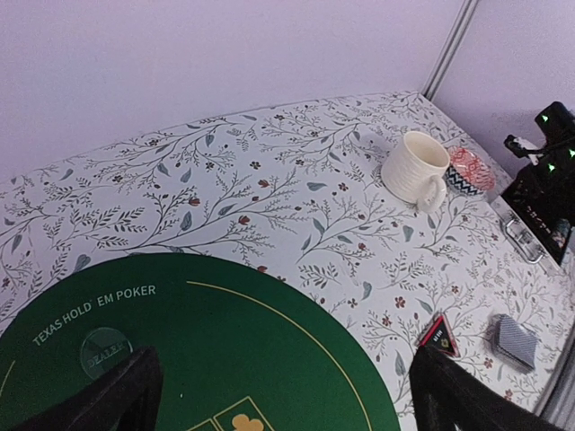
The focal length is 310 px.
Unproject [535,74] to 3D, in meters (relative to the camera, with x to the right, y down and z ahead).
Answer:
(0.611, -0.335, 0.524)

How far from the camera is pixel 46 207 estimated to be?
1.137ft

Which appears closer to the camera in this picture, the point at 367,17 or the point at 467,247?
the point at 467,247

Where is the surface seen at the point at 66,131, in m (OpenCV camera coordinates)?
(-0.335, -0.123, 0.377)

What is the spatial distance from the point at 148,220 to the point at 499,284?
1.791 ft

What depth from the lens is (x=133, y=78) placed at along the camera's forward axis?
385 millimetres

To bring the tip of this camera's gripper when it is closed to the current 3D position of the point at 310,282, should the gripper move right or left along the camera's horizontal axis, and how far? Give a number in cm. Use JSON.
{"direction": "right", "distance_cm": 3.0}

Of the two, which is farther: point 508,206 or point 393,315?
point 508,206

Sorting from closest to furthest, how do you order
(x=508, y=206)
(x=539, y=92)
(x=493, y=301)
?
(x=493, y=301)
(x=508, y=206)
(x=539, y=92)

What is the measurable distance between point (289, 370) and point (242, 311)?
0.084 metres

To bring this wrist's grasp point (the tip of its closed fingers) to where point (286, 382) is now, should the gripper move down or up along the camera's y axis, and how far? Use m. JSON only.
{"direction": "down", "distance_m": 0.124}

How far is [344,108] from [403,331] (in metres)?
0.473

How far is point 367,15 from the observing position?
0.507 m

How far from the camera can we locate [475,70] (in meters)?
0.665

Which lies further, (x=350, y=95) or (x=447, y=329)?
(x=350, y=95)

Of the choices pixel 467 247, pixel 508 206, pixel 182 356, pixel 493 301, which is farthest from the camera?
pixel 508 206

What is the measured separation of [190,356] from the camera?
0.281 meters

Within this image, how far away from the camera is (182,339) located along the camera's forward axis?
11.44 inches

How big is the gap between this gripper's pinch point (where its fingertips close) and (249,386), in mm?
222

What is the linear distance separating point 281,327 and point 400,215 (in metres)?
0.263

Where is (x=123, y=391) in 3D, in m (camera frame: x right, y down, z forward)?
(-0.045, 0.051, 0.068)

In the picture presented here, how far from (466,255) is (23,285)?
2.107ft

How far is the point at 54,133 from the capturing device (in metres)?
0.364

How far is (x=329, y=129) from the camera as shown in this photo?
56.9 cm

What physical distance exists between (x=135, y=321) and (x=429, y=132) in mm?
695

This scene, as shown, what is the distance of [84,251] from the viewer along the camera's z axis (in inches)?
12.78

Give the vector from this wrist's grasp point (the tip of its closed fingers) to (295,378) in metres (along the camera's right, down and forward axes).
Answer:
(0.010, 0.122, 0.195)
